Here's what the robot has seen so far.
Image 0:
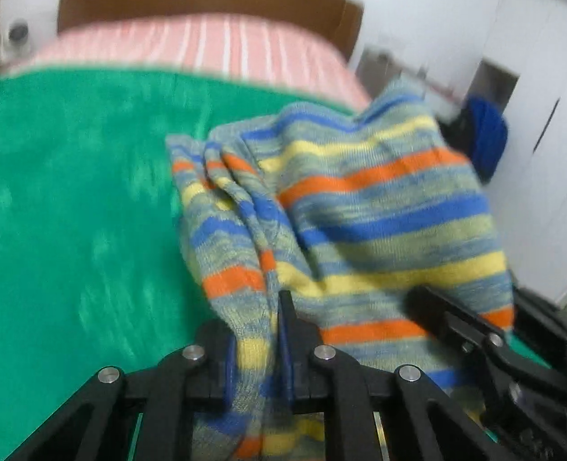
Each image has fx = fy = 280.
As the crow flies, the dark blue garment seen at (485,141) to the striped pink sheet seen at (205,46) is 1.86 meters.
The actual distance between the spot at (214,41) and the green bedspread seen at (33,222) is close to 1.18 meters.
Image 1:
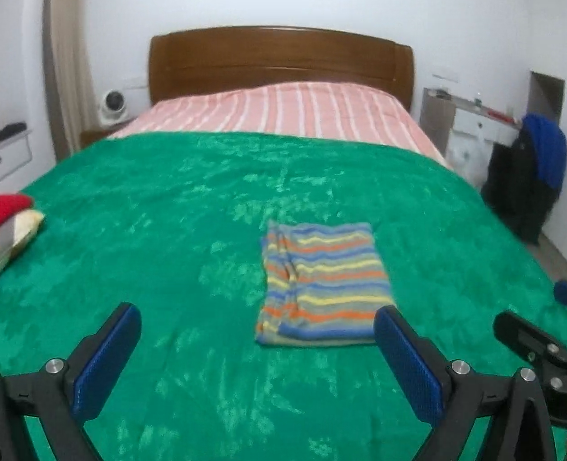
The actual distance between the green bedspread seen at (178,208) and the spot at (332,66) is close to 1.54 meters.
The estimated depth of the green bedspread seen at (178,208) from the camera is 0.58 meters.
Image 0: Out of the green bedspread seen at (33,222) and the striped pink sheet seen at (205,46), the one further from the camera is the striped pink sheet.
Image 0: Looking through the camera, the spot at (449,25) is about 1.38 meters away.
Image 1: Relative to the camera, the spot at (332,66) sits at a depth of 1.58 meters.
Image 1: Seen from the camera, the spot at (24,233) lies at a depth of 0.39 meters.
